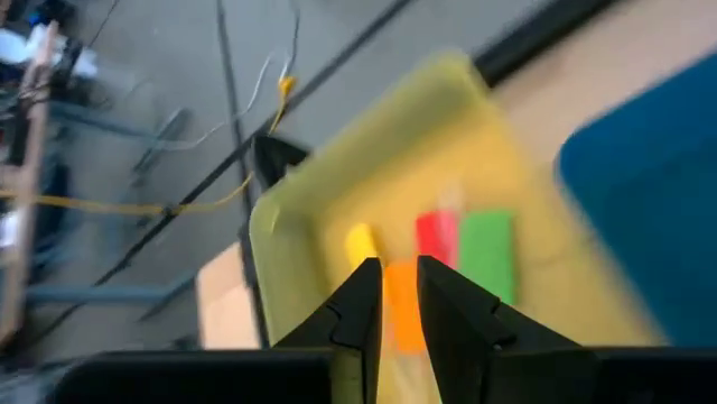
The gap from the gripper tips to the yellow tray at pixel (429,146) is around 18 cm.
